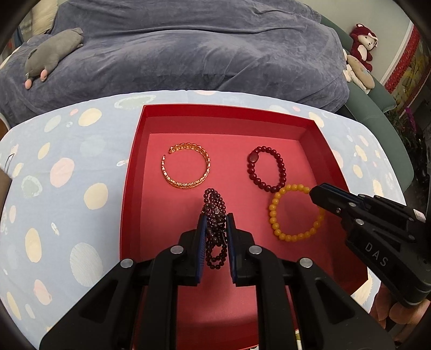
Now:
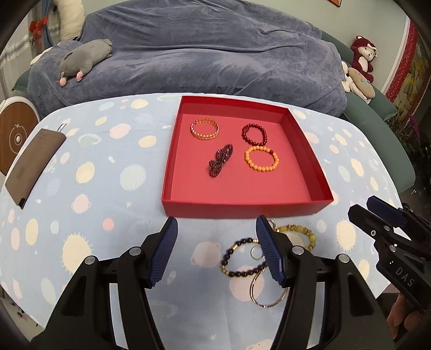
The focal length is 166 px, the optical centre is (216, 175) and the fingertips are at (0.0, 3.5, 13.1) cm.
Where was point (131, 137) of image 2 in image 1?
[75, 186]
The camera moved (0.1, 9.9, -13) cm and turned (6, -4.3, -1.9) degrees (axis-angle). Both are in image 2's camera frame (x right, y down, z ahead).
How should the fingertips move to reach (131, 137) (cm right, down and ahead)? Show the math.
Match in image 1: (75, 186)
Lens distortion: too large to triangulate
Depth ≈ 29.3 cm
Right of the camera ≈ -16.7 cm
Down from the camera ≈ -7.4 cm
From the fingertips = (right, down, depth) − fingertips = (-16.7, -7.4, 29.3) − (0.0, 3.5, 13.1) = (-16.7, -10.9, 16.2) cm
Would the fingertips close on that exact spot? no
